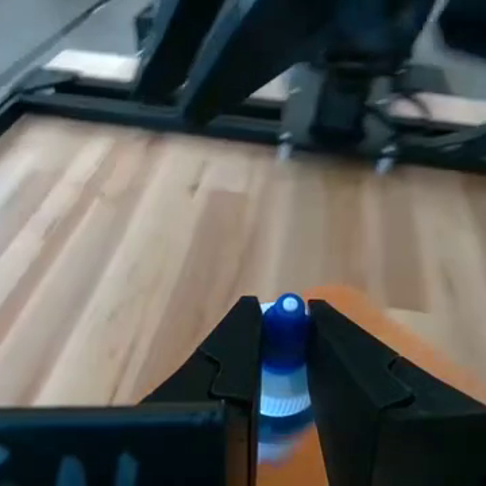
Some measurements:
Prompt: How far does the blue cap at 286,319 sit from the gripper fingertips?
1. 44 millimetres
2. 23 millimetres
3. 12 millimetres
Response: 3

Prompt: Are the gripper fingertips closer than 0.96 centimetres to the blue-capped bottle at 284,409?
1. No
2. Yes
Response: 1

